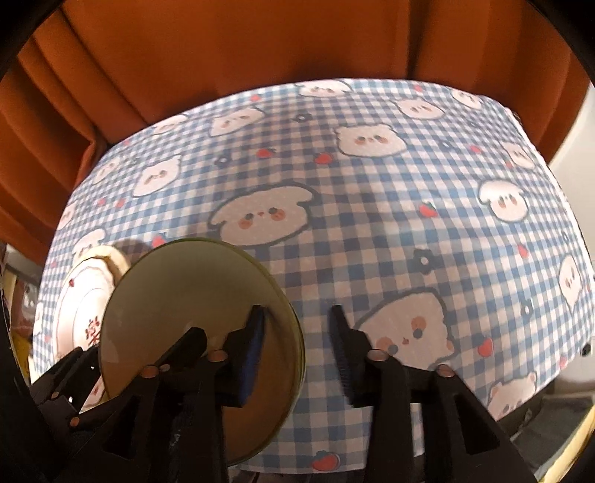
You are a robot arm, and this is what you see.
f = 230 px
- Distance from the blue-and-white checked tablecloth seen at (372,230) to the spot at pixel (269,332)?
- approximately 152 mm
- Need to know the nearer one: the spot at pixel (431,234) or the spot at pixel (401,100).
- the spot at pixel (431,234)
- Which is further into the scene, the spot at pixel (269,332) or the blue-and-white checked tablecloth seen at (372,230)?
- the blue-and-white checked tablecloth seen at (372,230)
- Quick one: the spot at pixel (244,170) or the spot at pixel (219,235), which is farther out from the camera?
- the spot at pixel (244,170)
